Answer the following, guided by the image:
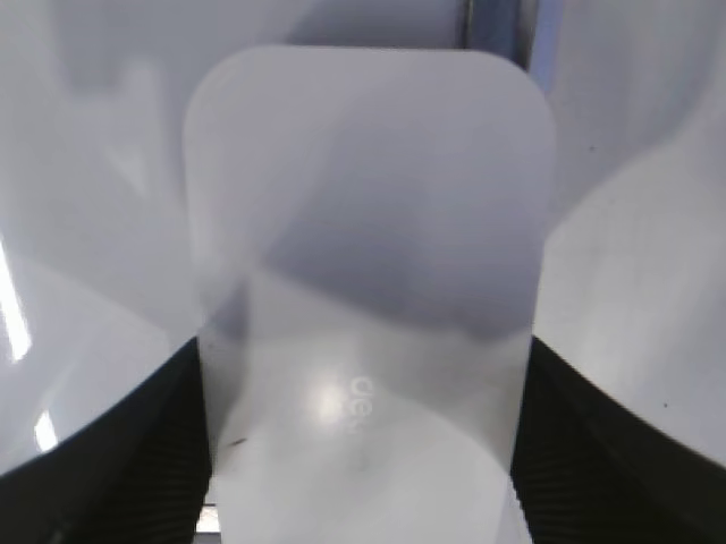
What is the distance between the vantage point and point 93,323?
0.145m

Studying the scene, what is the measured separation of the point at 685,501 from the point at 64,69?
0.433 feet

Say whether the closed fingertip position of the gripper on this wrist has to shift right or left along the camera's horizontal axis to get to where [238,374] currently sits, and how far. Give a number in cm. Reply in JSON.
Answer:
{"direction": "left", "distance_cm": 2.2}

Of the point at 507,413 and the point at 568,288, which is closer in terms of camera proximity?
the point at 507,413

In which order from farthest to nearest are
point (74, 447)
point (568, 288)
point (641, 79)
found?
point (568, 288)
point (641, 79)
point (74, 447)

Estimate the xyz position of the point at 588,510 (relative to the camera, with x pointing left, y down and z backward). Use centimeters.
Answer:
(-3.1, 3.7, -7.9)

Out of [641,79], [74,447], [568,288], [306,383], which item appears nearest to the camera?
[74,447]

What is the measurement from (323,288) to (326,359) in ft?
0.046

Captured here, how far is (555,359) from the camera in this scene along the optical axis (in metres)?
0.103

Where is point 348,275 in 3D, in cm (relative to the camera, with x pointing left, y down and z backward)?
(0.3, 0.4, -9.5)

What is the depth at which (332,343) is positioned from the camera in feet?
0.325

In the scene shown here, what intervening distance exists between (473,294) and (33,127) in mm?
102

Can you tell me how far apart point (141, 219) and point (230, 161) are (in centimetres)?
5.5

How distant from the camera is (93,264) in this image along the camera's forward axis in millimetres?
138

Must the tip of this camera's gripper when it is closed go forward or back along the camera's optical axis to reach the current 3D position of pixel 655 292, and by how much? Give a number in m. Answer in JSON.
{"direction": "forward", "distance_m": 0.026}

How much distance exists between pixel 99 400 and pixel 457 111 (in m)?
0.128

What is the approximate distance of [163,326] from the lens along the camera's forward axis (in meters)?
0.146

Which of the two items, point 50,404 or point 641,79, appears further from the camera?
point 50,404

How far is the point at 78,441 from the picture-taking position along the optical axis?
0.258ft

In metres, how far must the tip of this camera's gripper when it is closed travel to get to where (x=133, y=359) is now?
0.067

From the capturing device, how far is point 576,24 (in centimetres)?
11.8

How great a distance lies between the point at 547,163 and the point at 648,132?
0.054 m

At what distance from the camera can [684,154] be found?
0.131 metres

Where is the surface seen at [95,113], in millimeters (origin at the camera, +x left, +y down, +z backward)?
(59, -30, -122)

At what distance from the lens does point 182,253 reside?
0.449 ft

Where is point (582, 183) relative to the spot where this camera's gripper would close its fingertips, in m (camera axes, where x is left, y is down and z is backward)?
(-0.053, -0.042, -0.013)

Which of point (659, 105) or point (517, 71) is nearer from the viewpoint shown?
point (517, 71)
